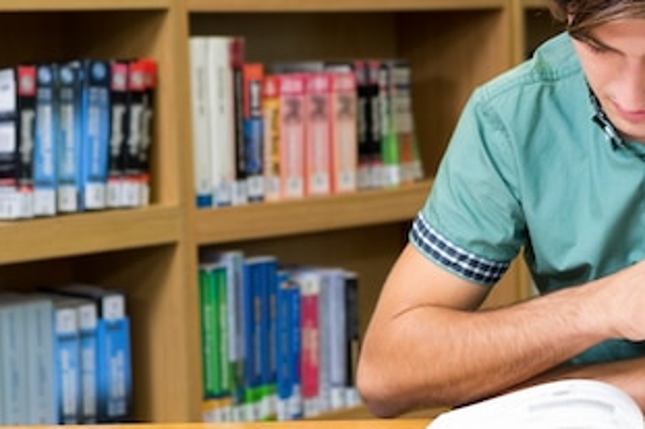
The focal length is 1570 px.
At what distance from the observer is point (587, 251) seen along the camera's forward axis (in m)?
1.79

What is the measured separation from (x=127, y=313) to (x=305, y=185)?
1.29 ft

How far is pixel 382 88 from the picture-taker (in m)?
2.97

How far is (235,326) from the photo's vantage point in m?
2.77

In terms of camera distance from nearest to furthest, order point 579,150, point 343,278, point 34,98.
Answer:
point 579,150 < point 34,98 < point 343,278

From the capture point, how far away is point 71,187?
8.32 feet

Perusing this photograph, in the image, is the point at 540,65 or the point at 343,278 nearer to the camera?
the point at 540,65

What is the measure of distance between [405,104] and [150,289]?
0.64 meters

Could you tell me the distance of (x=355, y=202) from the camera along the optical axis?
2.88 meters

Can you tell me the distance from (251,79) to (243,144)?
0.38 ft

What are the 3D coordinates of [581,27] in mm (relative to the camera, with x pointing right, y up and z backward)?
(249, 179, -1492)

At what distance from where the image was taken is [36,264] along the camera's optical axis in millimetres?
2821

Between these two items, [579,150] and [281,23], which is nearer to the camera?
[579,150]

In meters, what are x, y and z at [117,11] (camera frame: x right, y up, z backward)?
(-0.35, 0.35, -2.69)

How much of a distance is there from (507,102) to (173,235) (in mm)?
946

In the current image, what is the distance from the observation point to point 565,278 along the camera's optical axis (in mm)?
1841

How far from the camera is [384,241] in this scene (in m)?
3.32

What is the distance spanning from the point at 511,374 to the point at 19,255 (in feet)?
3.36

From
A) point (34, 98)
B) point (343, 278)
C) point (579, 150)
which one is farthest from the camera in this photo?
point (343, 278)

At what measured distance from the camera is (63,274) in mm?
2864

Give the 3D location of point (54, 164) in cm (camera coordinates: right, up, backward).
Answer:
(-42, 8, -250)

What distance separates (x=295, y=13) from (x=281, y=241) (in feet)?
1.51
